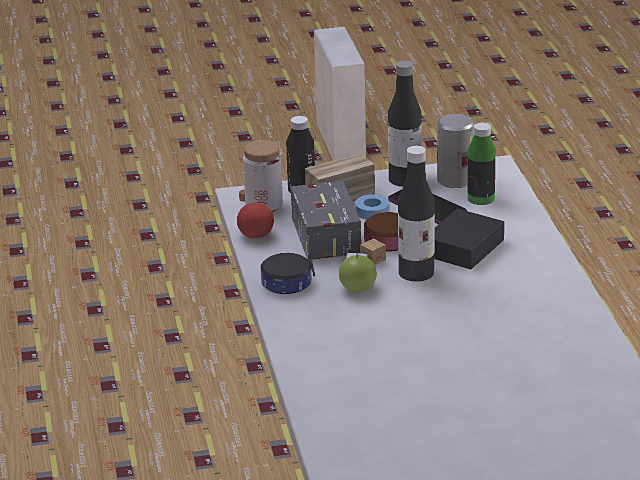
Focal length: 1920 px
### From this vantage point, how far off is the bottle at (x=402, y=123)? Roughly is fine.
Approx. 3.4 meters

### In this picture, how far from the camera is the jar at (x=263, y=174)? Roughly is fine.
Approx. 3.4 meters

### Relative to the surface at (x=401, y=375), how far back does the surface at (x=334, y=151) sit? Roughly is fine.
Approx. 2.0 meters

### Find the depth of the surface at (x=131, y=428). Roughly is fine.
Approx. 4.0 meters

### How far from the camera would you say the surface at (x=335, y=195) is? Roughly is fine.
Approx. 3.3 meters

